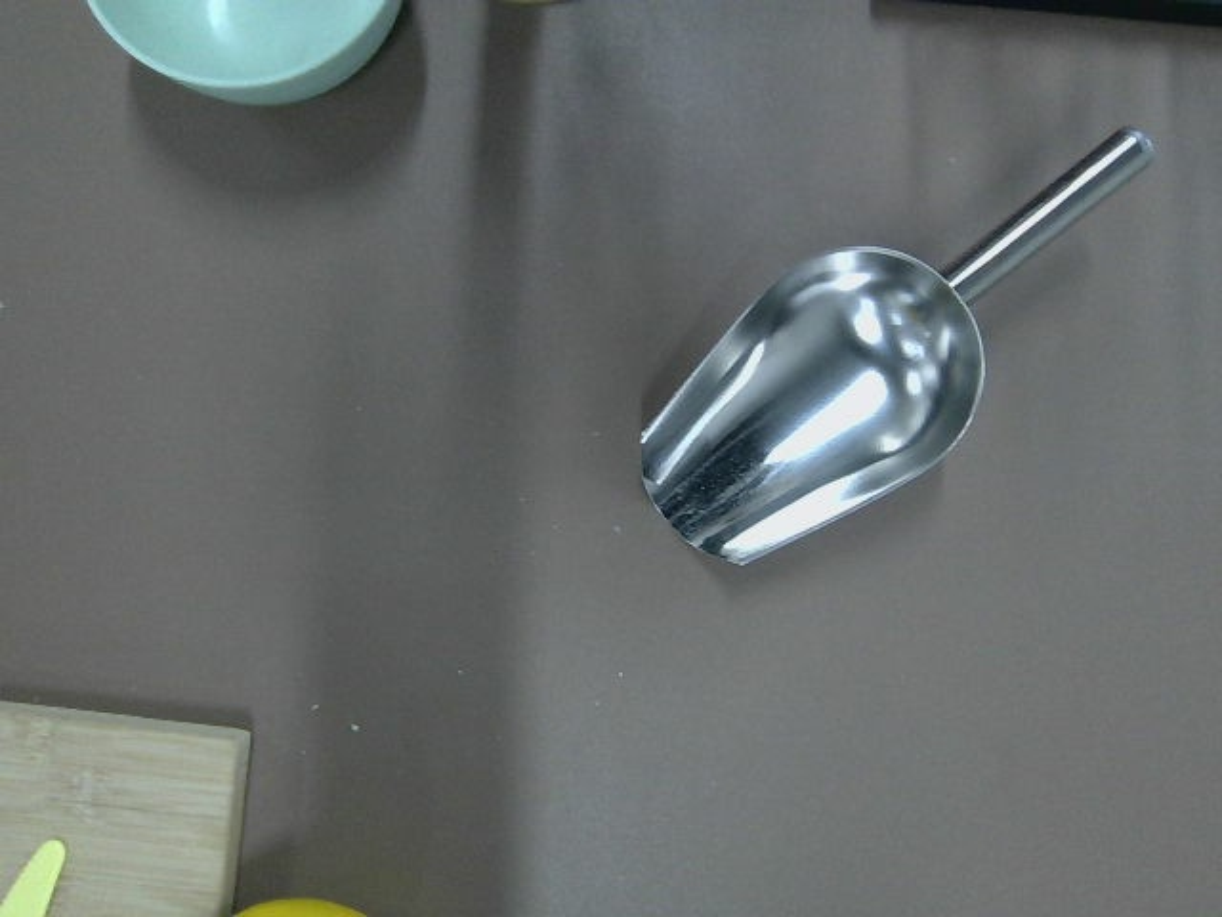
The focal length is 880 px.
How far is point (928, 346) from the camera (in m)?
0.361
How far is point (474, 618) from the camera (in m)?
0.389
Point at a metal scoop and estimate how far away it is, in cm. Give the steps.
Pixel: (842, 386)
Endpoints: (864, 249), (960, 435)
Size in pixels = √((960 − 864)² + (435 − 249)²) = 209 px
Physical size ≈ 8.5 cm
Depth = focal length × physical size / size in pixels = 880 × 8.5 / 209 = 35.8 cm
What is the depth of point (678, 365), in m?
0.395
